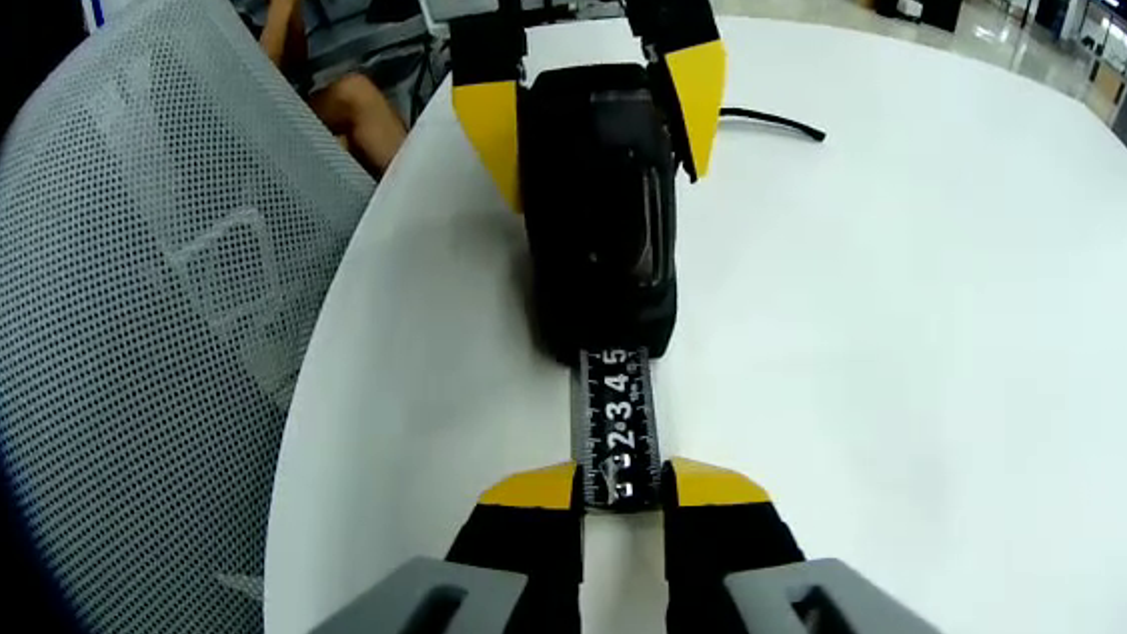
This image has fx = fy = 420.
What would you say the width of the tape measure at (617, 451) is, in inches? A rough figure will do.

The tape measure at (617, 451): about 1 inch.

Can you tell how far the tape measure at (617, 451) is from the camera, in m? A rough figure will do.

Roughly 0.12 metres.

